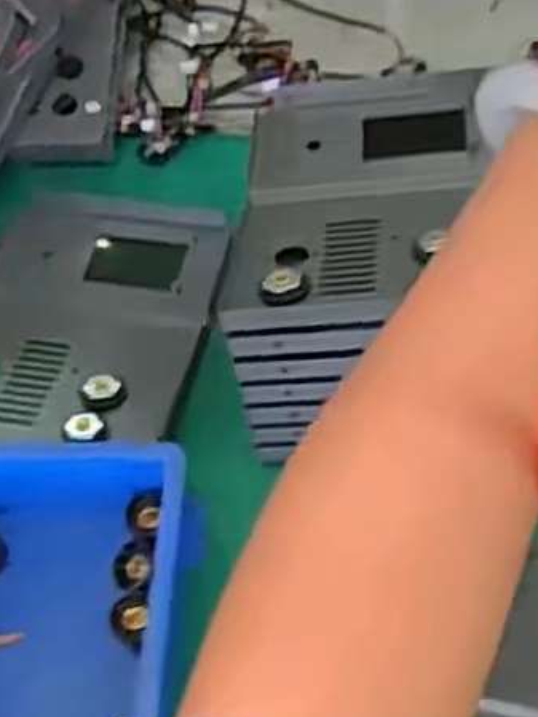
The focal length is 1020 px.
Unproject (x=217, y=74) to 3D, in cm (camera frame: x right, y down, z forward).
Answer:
(-4.1, -23.9, 87.6)

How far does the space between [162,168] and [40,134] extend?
9.7 centimetres

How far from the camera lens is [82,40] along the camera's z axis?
0.855m

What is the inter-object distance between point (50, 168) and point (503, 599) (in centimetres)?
66.1

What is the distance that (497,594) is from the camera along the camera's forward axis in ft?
0.830

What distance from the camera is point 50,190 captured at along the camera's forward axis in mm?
830

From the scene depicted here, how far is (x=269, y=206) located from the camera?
67.5 centimetres

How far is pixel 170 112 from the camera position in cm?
85.5

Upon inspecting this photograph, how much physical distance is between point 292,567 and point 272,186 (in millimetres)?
481

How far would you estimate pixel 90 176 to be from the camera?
83.8 cm

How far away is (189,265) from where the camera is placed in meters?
0.788

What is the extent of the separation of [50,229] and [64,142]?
7.2 cm

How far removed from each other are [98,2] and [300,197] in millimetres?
307

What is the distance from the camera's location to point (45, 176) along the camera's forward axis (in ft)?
2.738

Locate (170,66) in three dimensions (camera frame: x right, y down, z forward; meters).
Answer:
(-0.082, -0.248, 0.890)

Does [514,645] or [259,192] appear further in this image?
[259,192]

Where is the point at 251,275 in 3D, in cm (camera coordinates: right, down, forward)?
(-1.0, -5.1, 63.2)

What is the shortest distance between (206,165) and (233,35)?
14.8 centimetres

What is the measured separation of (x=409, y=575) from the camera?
0.232 m
